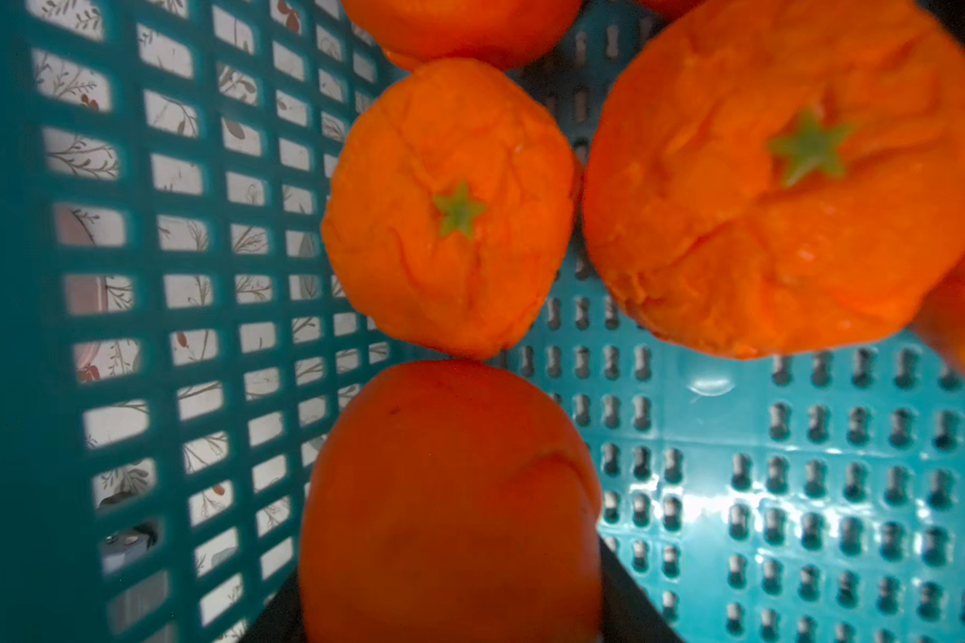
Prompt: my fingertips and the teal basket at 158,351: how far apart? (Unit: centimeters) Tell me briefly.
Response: 8.0 centimeters in a straight line.

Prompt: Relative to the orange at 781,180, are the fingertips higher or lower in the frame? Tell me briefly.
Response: The fingertips are lower in the frame.

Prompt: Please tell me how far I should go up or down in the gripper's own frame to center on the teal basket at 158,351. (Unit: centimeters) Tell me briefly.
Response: It's 4.7 centimeters up.

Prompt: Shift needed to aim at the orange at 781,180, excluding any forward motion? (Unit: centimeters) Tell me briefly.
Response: The offset is 5.0 centimeters right and 8.1 centimeters up.

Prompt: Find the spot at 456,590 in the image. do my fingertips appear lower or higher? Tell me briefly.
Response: The fingertips are higher in the image.

